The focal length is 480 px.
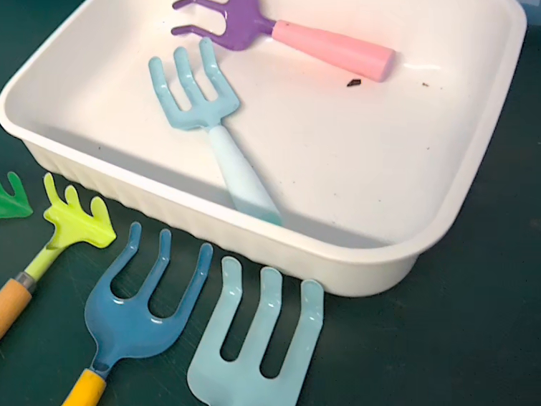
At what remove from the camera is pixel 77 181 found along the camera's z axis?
0.398 meters

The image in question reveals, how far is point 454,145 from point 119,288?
0.265 meters

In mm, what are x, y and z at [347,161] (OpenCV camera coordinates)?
(54, -31, 425)

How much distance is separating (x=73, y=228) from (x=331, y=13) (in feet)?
0.959

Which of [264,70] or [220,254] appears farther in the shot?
[264,70]

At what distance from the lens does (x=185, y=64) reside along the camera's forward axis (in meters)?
0.496

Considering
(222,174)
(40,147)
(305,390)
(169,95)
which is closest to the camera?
(305,390)

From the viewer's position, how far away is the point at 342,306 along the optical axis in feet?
1.150

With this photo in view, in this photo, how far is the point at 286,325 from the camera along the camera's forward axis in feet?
1.122

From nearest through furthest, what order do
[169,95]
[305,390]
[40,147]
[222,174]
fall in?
[305,390] → [40,147] → [222,174] → [169,95]

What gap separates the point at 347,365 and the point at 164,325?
11.7cm

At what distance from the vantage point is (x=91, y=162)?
1.142 ft

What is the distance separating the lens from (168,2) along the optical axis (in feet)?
1.702

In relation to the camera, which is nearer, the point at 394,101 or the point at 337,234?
the point at 337,234

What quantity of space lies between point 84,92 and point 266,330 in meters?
0.294

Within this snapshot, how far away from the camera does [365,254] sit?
291 millimetres

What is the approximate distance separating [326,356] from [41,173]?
0.966 feet

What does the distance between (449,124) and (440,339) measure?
0.170m

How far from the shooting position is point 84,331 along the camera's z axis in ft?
1.095

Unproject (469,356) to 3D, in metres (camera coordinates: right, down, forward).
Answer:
(0.107, 0.084, 0.333)

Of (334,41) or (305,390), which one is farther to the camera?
(334,41)

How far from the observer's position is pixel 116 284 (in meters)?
0.358

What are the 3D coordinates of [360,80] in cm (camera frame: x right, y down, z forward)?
(6.9, -10.0, 47.8)
